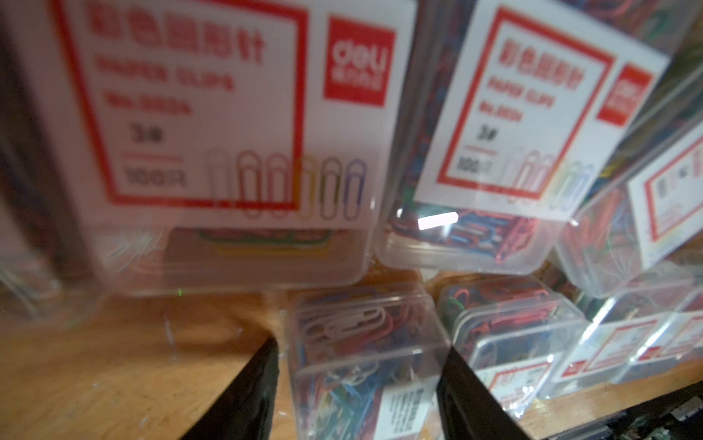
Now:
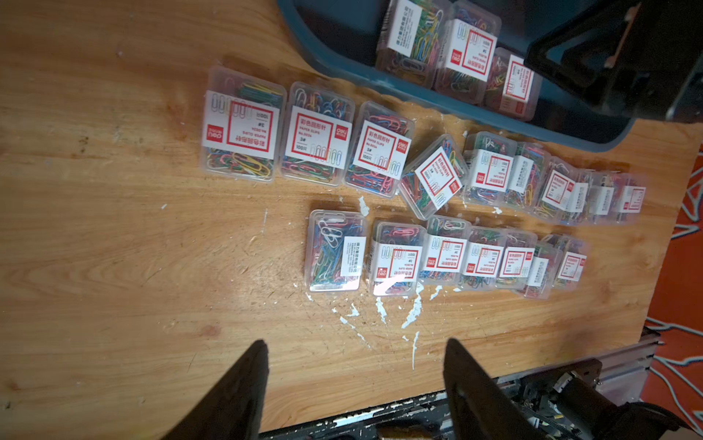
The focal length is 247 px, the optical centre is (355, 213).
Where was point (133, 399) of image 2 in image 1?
out of view
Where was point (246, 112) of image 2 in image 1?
out of view
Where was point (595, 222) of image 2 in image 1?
out of view
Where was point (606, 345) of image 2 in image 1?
out of view
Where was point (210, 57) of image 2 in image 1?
out of view
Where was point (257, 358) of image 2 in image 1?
on the gripper
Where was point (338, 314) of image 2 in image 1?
hidden
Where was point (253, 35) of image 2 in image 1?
out of view
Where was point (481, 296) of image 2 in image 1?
hidden
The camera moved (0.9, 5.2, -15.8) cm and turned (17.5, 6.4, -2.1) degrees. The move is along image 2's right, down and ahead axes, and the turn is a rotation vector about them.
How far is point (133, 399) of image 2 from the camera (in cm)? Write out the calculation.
Match in image 1: out of view, so can't triangulate
Depth ≈ 21.0 cm
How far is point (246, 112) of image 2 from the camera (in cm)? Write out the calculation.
Match in image 1: out of view, so can't triangulate
Depth ≈ 17.4 cm
